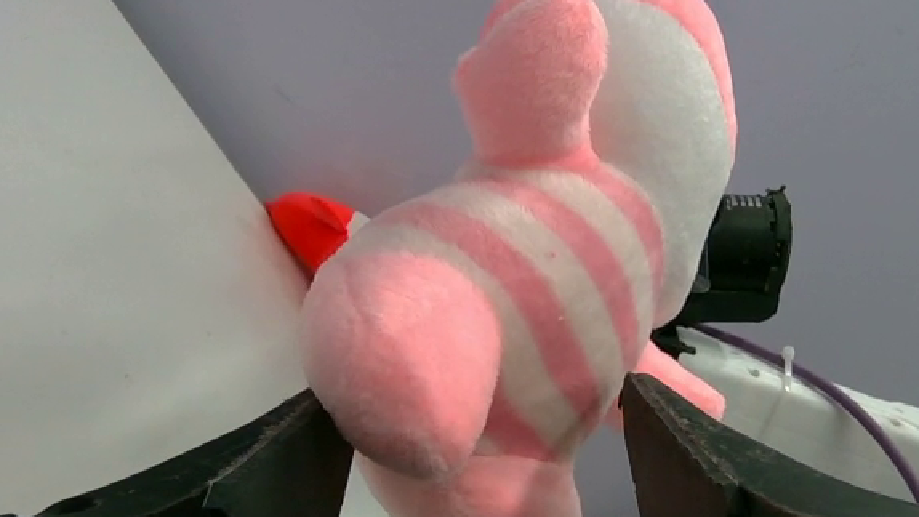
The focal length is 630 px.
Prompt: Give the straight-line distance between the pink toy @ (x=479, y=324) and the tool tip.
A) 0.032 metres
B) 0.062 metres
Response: A)

